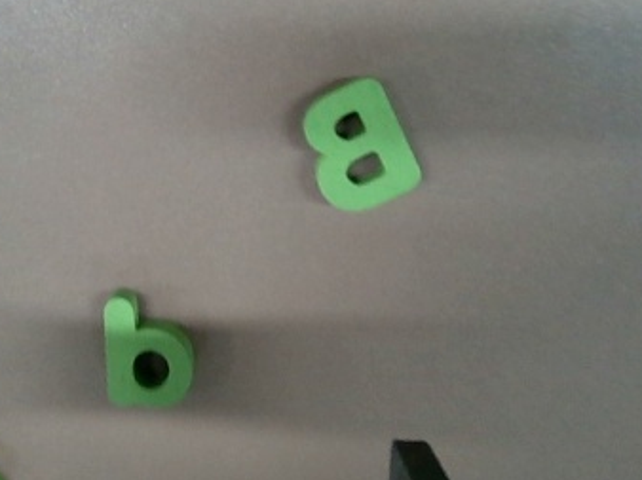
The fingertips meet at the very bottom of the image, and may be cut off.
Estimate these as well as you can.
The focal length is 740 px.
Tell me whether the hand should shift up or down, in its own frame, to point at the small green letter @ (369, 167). up
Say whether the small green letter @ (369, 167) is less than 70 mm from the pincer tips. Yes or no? no
